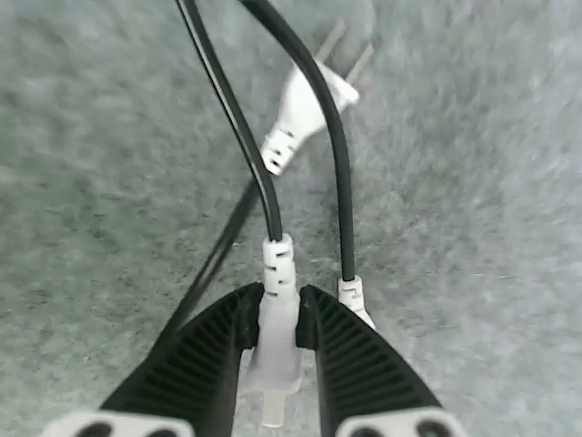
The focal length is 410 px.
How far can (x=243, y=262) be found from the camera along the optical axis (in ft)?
0.554

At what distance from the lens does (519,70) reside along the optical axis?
0.546 feet

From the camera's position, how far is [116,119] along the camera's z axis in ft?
0.428

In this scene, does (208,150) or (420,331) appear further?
(420,331)

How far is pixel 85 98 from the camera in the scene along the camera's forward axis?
125 millimetres

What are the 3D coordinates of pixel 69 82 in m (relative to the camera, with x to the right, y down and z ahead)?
(-0.068, -0.041, 0.122)

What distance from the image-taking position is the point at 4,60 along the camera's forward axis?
0.115 m

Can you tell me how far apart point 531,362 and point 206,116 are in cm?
24.6

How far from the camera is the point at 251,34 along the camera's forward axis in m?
0.130

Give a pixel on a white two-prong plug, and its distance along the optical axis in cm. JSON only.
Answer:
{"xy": [274, 356], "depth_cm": 12.5}

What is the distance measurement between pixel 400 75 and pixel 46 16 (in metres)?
0.114

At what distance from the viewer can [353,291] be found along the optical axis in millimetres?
174

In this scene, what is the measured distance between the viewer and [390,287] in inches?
7.82

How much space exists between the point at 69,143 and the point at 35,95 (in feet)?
0.054

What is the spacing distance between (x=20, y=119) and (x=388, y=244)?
0.145 m

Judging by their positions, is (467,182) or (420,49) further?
(467,182)

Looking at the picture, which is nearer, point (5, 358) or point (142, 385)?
point (142, 385)

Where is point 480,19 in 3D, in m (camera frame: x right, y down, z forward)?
(0.066, -0.073, 0.151)
